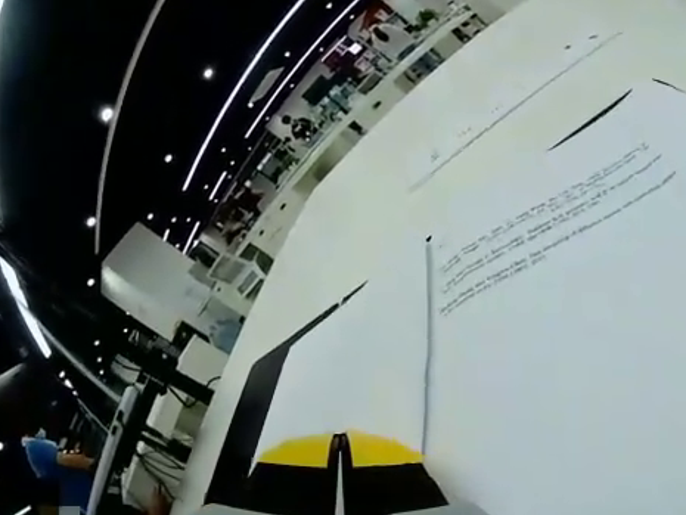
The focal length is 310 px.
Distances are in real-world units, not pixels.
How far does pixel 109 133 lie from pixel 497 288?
11.369 feet

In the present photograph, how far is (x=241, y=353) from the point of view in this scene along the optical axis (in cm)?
47.9

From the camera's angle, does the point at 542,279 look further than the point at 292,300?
No

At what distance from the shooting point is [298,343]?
0.957 ft

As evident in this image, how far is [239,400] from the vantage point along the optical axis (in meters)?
0.338

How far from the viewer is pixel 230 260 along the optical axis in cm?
305.1

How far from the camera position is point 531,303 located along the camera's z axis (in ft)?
0.340

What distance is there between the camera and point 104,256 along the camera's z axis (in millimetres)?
3911

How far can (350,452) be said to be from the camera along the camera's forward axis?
0.289 feet

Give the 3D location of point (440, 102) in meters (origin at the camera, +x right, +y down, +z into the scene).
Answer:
(0.155, -0.252, 0.441)

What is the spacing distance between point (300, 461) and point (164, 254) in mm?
4966

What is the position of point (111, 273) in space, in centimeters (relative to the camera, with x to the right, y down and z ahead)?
(-334.7, 11.9, 362.1)

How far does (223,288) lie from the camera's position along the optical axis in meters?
3.245

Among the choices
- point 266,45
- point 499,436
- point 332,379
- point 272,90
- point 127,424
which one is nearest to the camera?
point 499,436

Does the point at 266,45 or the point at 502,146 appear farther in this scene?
the point at 266,45

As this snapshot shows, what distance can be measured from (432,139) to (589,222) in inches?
11.26

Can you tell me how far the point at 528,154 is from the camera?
175 mm

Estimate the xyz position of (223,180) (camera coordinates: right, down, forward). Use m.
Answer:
(-2.188, -1.476, 5.395)

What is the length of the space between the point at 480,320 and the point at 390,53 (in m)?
4.479

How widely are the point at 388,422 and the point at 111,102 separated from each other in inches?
130.90

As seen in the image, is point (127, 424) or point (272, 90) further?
point (272, 90)

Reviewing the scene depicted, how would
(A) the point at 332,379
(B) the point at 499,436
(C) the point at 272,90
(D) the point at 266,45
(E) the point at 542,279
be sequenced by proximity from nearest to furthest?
(B) the point at 499,436
(E) the point at 542,279
(A) the point at 332,379
(D) the point at 266,45
(C) the point at 272,90

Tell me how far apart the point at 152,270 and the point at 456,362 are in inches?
188.15
